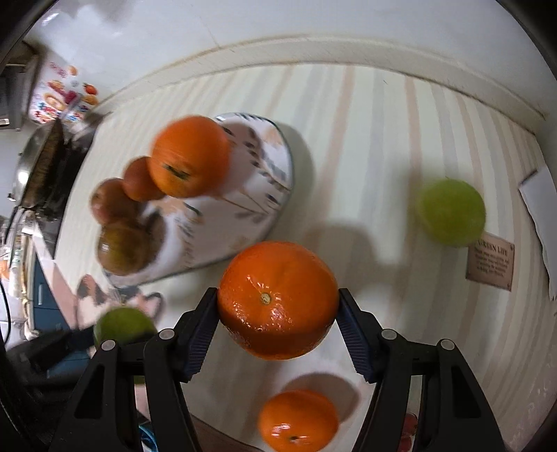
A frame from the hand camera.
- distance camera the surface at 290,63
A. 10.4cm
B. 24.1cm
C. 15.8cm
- B. 24.1cm
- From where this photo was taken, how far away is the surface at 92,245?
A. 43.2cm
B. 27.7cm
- B. 27.7cm
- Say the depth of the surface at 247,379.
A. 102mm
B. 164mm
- B. 164mm
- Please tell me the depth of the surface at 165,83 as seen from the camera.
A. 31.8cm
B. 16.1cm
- A. 31.8cm
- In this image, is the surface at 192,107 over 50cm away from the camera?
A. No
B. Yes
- A. No
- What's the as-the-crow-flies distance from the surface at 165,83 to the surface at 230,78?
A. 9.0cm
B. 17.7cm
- B. 17.7cm
